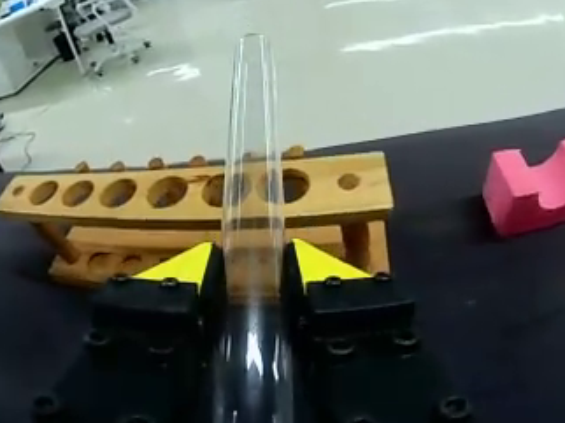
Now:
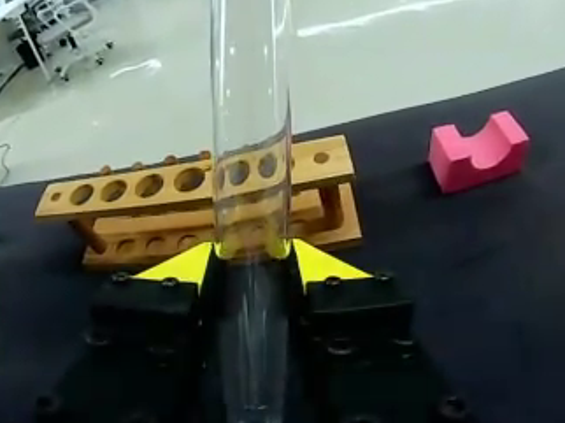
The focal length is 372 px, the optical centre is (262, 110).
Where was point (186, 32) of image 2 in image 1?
[226, 38]
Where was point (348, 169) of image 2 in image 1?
[384, 201]
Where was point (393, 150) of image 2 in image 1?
[441, 176]
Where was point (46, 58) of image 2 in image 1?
[82, 52]
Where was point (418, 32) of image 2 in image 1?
[462, 55]
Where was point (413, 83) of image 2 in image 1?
[453, 107]
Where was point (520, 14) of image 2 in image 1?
out of view
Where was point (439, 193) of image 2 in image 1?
[493, 237]
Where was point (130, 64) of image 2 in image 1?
[167, 64]
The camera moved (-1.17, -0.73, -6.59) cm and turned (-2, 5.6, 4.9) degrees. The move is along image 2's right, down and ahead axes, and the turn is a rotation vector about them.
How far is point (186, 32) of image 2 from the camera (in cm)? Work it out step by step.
Match in image 1: (226, 38)
Lens distortion: small
Corrected for the turn = (226, 38) rotated by (2, -5.6, -4.9) degrees = (182, 28)
Parallax in x = 182 - 186 = -4 px, too small to triangulate
Depth by eye ~ 290.8 cm
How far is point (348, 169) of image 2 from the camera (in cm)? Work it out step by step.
Match in image 1: (384, 201)
Lens distortion: too large to triangulate
Depth by eye ~ 21.6 cm
